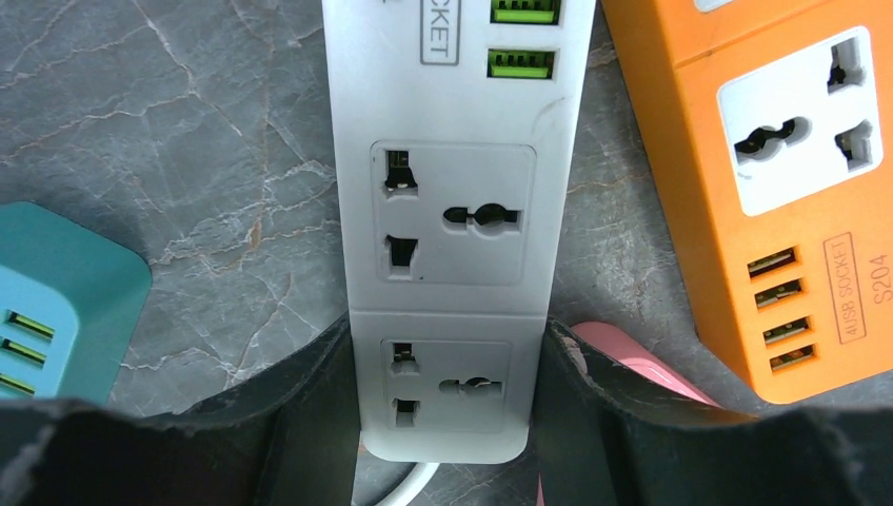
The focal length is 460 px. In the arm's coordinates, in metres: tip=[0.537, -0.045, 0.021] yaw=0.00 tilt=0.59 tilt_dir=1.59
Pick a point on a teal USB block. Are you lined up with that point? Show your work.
Teal USB block: pixel (76, 279)
Going straight down, the gripper lands at: (447, 311)
Offset right in the picture ~ -0.104 m
Offset up in the picture ~ 0.018 m
Picture right, in the arm's axes = (cos(yaw), sin(yaw)) = (cos(0.00), sin(0.00)) = (1.000, 0.000)
Picture up, in the arm's axes = (-sin(yaw), cos(yaw)) = (0.000, 1.000)
Move = offset right * picture right + offset up * picture up = -0.104 * (1.000, 0.000) + 0.018 * (0.000, 1.000) = (-0.104, 0.018) m
Goal = tip + move = (0.537, -0.045) + (-0.104, 0.018) = (0.433, -0.027) m
Length of the move = sqrt((-0.104)**2 + 0.018**2) = 0.106 m
Lined up (within 0.02 m)? 0.106 >= 0.02, so no
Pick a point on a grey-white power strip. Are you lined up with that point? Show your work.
Grey-white power strip: pixel (457, 79)
Going straight down, the gripper lands at: (447, 311)
Offset right in the picture ~ 0.003 m
Offset up in the picture ~ 0.067 m
Picture right, in the arm's axes = (cos(yaw), sin(yaw)) = (cos(0.00), sin(0.00)) = (1.000, 0.000)
Picture up, in the arm's axes = (-sin(yaw), cos(yaw)) = (0.000, 1.000)
Move = offset right * picture right + offset up * picture up = 0.003 * (1.000, 0.000) + 0.067 * (0.000, 1.000) = (0.003, 0.067) m
Goal = tip + move = (0.537, -0.045) + (0.003, 0.067) = (0.540, 0.022) m
Length of the move = sqrt(0.003**2 + 0.067**2) = 0.067 m
Lined up (within 0.02 m)? 0.067 >= 0.02, so no
